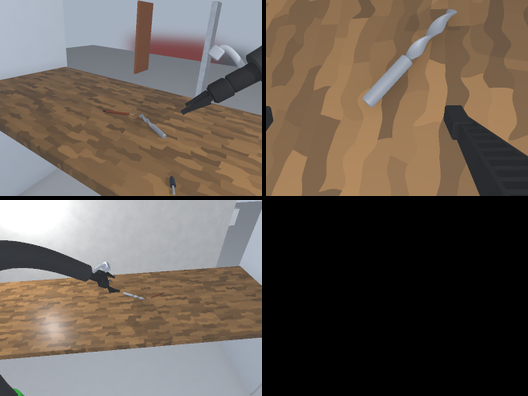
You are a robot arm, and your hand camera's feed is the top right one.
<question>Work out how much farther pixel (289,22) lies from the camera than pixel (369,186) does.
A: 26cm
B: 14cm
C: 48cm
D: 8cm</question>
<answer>D</answer>
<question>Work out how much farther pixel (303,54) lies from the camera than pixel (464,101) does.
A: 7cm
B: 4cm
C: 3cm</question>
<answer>B</answer>
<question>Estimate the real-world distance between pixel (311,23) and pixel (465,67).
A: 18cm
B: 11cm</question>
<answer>A</answer>
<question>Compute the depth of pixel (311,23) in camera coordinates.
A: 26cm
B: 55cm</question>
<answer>A</answer>
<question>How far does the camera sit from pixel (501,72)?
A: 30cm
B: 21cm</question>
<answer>B</answer>
